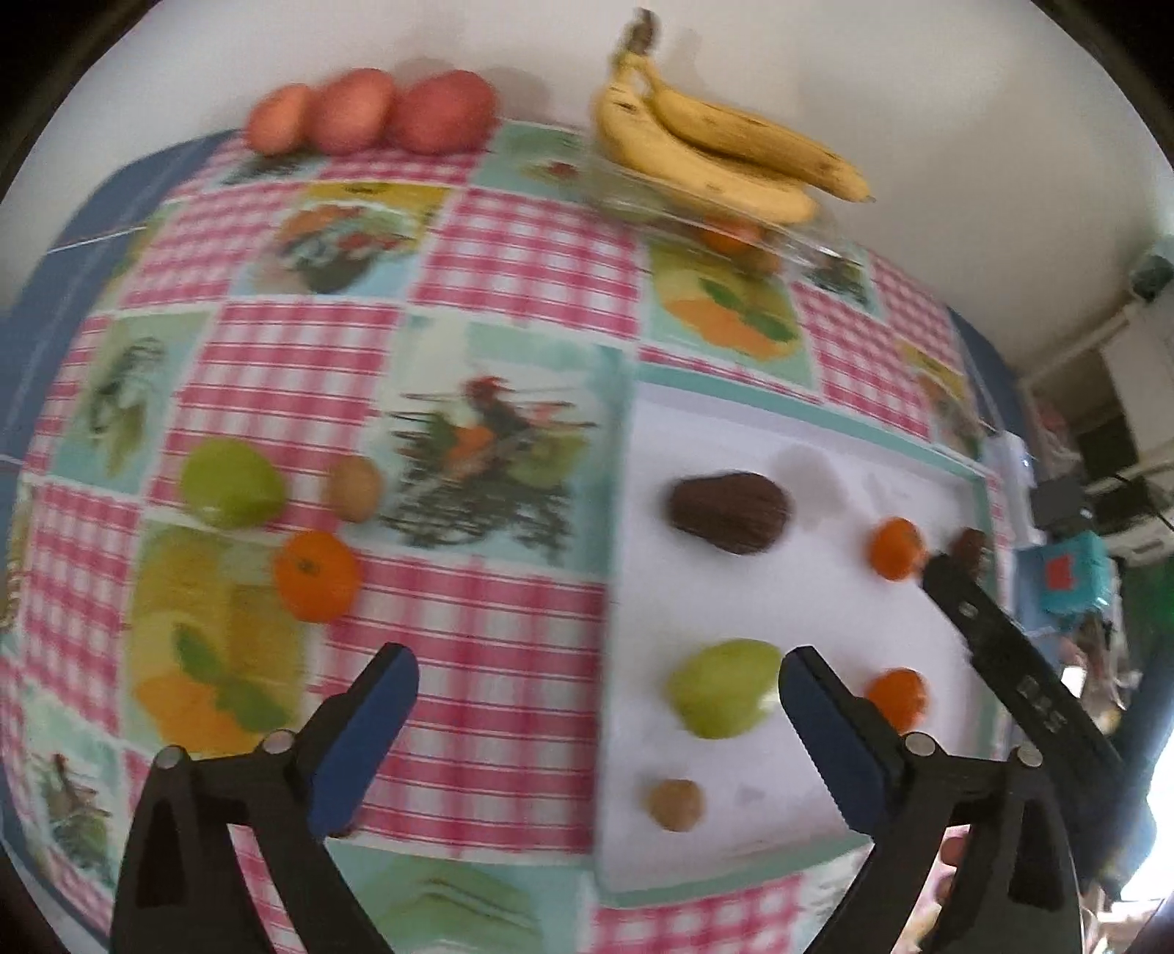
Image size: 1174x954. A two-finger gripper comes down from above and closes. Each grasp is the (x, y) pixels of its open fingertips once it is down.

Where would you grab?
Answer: [[709, 573], [725, 461]]

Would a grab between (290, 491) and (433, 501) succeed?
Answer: Yes

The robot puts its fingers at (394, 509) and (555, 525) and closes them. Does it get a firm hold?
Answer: No

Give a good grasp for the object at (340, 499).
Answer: [[285, 492], [440, 484]]

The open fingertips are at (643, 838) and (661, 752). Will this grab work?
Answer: Yes

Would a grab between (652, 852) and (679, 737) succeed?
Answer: Yes

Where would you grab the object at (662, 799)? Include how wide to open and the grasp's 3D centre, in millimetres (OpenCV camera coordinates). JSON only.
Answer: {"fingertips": [[631, 833], [702, 758]], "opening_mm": 46, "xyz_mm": [32, 123, 168]}

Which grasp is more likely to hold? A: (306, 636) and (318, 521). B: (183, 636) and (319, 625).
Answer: A

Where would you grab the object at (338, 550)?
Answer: [[266, 569], [389, 598]]

